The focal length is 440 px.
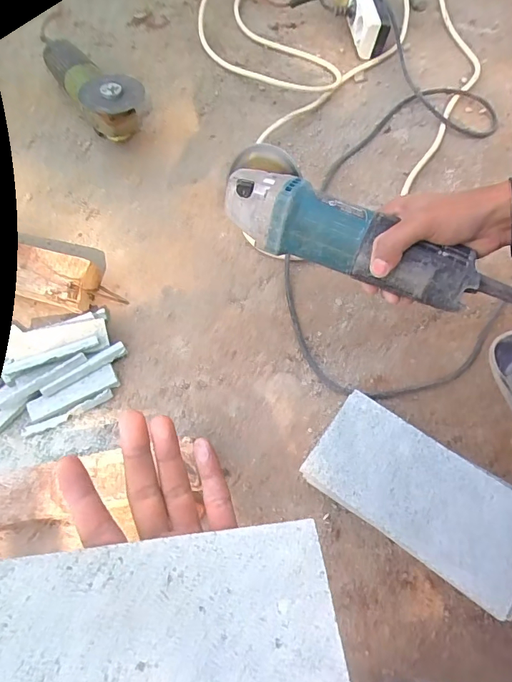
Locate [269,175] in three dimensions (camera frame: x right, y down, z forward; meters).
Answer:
(0.013, -0.156, 0.409)

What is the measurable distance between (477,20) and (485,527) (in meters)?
0.91

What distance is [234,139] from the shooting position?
68.7cm

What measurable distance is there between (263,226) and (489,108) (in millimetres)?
559

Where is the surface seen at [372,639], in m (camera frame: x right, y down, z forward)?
(0.106, 0.272, 0.396)

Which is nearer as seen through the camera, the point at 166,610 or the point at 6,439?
the point at 166,610

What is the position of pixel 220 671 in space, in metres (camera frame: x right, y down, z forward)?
(-0.017, 0.154, 0.203)

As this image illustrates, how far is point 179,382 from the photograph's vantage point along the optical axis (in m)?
0.51

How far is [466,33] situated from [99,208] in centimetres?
74.9

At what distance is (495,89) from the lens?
725 millimetres

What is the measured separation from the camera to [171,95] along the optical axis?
0.73m

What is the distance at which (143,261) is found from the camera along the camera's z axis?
58.0 cm

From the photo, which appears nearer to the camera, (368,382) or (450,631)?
(450,631)

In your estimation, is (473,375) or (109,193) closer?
(473,375)

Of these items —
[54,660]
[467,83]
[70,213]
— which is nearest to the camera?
[54,660]

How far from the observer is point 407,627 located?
404mm

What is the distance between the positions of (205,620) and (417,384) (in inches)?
14.49

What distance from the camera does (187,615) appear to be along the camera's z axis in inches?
8.50

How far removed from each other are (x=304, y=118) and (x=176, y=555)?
0.67 metres

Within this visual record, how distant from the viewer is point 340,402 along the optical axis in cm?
49.3

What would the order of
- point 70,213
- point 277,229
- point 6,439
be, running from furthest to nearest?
point 70,213 > point 6,439 > point 277,229

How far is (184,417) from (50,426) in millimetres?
148

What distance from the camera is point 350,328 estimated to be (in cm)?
53.7
